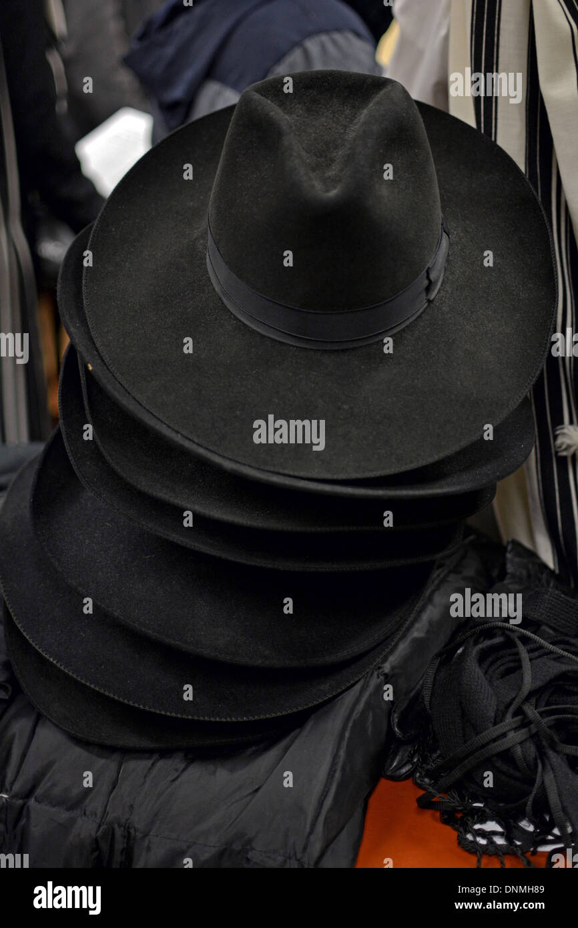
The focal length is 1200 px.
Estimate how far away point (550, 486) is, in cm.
107.9
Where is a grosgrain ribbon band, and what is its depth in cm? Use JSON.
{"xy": [326, 321], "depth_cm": 85.8}
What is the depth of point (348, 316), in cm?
85.6
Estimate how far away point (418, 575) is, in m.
0.967
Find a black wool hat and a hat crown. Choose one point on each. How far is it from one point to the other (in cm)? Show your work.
Black wool hat: at (321, 283), depth ≈ 84.4 cm
Hat crown: at (326, 190), depth ≈ 83.6 cm
Gap in the image plane ≈ 6.3 cm
Depth gap = 84.4 - 83.6 = 0.8 cm
Straight-line distance = √(gap in the image plane² + depth gap²) = √(6.3² + 0.8²) = 6.4 cm
